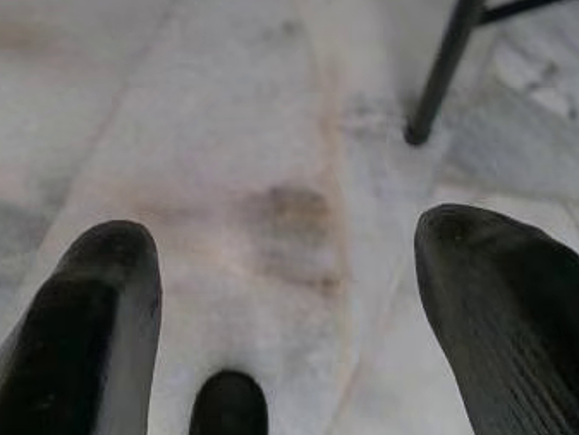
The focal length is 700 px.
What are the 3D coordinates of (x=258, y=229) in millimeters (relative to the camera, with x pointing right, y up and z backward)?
(-31, -12, -677)

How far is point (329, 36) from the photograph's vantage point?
27.88 inches

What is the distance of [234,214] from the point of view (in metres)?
0.677

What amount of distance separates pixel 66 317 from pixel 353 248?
621mm

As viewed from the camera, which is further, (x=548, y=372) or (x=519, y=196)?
(x=519, y=196)

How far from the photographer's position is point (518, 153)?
711mm

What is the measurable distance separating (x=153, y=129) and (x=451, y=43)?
30.1 centimetres

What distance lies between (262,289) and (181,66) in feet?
0.776

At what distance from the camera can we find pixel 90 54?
682 millimetres

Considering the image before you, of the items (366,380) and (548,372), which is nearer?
(548,372)

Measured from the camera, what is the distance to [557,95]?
0.721m

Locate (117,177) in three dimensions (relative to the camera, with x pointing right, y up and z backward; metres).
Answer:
(-0.169, 0.038, -0.670)

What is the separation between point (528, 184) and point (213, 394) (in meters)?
0.365

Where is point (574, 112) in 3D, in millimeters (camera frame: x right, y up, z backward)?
(285, 106, -721)

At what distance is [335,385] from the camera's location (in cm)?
66.6

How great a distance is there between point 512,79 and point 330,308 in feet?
0.971

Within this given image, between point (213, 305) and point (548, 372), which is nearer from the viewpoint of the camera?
point (548, 372)

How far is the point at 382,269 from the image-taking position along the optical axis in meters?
0.683

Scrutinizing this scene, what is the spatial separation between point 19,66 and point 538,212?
536 mm

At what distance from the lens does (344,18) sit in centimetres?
71.3

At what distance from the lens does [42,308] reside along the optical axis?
0.070m
